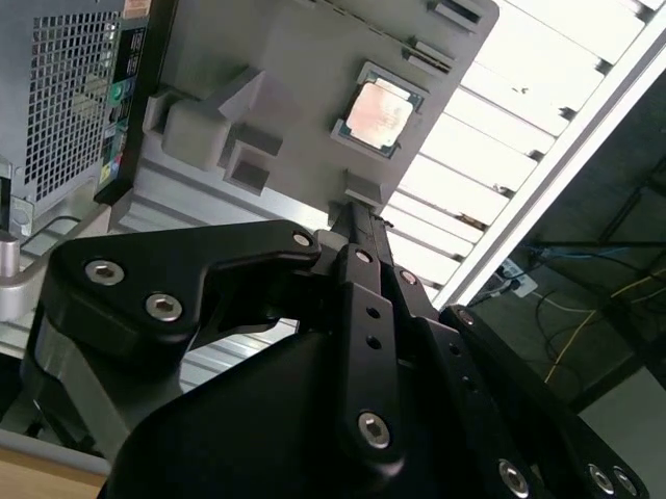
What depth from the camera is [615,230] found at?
1303 mm

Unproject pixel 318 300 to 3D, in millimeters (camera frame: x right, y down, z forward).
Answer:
(-3, 14, 110)

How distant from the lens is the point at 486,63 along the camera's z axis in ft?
1.048

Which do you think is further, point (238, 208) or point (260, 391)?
point (238, 208)

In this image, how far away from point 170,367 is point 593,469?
8.2 cm

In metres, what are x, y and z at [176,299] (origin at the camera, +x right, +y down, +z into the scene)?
(-0.028, 0.009, 0.074)

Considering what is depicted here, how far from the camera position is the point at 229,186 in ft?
1.254

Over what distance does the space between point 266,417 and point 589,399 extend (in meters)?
2.043

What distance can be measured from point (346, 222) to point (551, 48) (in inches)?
10.57

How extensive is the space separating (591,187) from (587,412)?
1028mm

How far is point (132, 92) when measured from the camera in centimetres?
32.2

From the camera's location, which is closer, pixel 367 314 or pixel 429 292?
pixel 367 314

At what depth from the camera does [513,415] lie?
0.096 meters

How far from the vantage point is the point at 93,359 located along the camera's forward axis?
0.068 m

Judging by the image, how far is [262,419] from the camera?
0.212ft

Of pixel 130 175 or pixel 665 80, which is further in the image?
pixel 665 80

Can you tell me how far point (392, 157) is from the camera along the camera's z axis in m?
0.343
